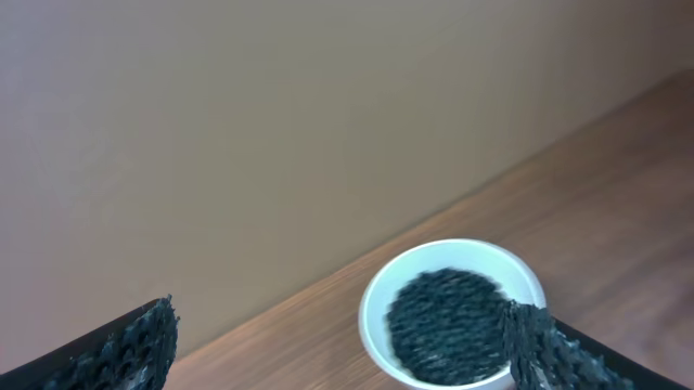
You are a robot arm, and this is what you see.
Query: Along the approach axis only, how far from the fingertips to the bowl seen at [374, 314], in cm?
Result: about 21.1 centimeters
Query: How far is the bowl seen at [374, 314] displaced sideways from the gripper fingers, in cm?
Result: right by 2.8 centimeters
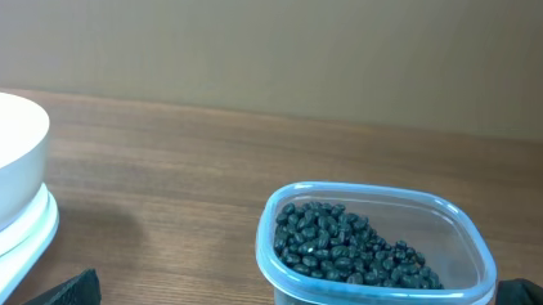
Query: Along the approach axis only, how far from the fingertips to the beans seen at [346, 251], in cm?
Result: about 16.3 centimeters
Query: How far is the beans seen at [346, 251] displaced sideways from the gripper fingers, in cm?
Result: right by 2.9 centimeters
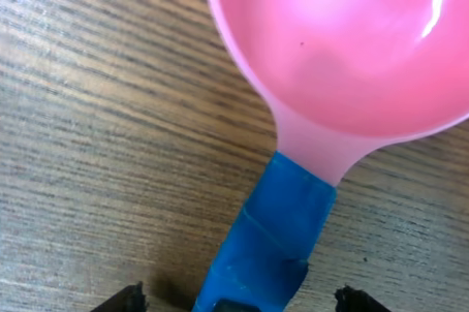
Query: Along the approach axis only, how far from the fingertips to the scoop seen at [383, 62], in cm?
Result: about 3.0 centimeters
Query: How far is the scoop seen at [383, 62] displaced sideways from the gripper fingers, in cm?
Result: right by 3.8 centimeters
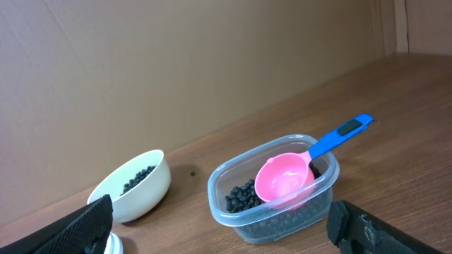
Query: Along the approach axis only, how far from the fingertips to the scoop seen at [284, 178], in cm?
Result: about 17.2 centimeters
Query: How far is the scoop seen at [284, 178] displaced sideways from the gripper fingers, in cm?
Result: right by 7.9 centimeters
